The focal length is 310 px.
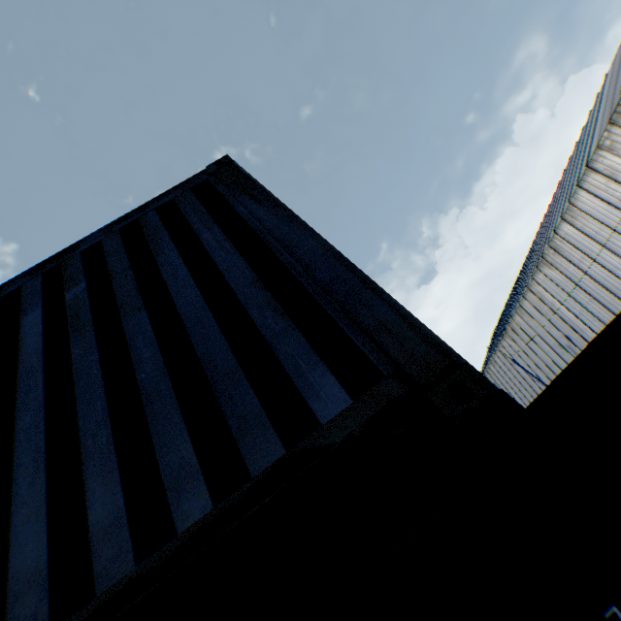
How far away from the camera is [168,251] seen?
7.79 feet

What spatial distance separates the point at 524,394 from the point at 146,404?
159 ft

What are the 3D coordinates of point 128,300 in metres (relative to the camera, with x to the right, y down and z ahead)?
(-1.27, -0.07, 2.16)

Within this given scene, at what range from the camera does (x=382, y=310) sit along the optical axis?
1.59 metres

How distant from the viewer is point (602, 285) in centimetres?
2325

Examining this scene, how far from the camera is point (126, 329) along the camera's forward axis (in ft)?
6.57

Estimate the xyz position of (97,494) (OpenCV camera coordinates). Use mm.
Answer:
(-983, 849, 1434)

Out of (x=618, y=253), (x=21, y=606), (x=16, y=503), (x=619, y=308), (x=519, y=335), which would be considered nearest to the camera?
(x=21, y=606)

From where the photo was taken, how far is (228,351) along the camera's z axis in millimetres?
1703

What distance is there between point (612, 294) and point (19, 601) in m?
31.8

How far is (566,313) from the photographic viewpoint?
27.7 metres

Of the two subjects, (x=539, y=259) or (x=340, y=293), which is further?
(x=539, y=259)

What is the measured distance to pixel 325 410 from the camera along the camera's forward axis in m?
1.39

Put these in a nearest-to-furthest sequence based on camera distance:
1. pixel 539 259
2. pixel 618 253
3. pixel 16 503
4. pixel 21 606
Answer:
pixel 21 606 → pixel 16 503 → pixel 618 253 → pixel 539 259

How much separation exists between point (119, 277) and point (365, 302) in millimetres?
1877

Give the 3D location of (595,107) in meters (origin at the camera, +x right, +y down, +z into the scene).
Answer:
(23.52, -16.79, 25.64)

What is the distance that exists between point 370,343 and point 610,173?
27272 millimetres

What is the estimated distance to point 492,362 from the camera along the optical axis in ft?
145

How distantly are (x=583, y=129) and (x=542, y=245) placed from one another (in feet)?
36.3

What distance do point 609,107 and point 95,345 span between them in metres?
29.5

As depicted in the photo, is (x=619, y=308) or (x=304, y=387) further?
(x=619, y=308)

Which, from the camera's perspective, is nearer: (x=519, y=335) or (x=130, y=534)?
(x=130, y=534)

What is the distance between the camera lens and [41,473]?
157cm
